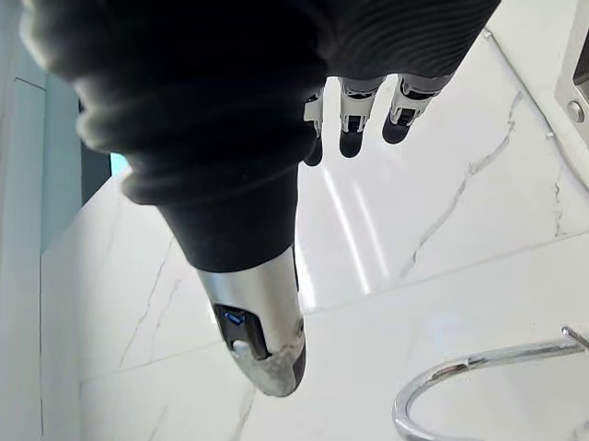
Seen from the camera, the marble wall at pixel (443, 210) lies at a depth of 44.4 cm.
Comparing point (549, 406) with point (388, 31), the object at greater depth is point (549, 406).
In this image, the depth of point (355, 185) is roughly 52.9 cm.
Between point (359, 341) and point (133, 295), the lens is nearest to point (359, 341).
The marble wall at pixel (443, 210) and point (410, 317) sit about 17.6 cm from each other.
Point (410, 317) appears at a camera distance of 43.7 cm.
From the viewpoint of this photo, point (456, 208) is 43.4 cm away.
